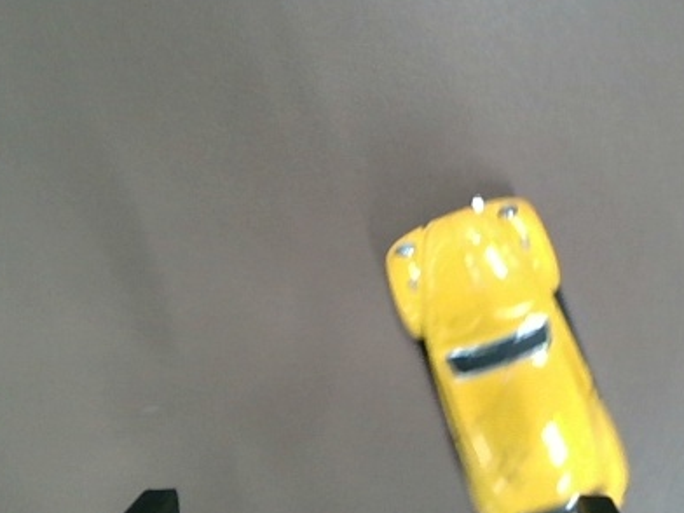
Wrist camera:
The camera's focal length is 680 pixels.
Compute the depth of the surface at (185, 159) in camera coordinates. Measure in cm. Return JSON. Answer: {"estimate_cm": 21.6}
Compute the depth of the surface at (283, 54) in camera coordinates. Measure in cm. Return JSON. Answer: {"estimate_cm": 20.9}
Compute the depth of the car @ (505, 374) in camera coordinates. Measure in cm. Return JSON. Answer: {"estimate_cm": 17.7}
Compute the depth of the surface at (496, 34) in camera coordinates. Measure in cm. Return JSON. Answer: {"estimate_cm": 20.0}
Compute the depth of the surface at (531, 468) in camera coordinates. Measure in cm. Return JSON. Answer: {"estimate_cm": 17.7}
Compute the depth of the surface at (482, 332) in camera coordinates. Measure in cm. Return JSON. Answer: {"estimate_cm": 17.8}
